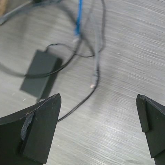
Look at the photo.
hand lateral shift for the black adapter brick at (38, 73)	left 14.1 centimeters
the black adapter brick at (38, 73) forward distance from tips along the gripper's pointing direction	13.1 centimeters
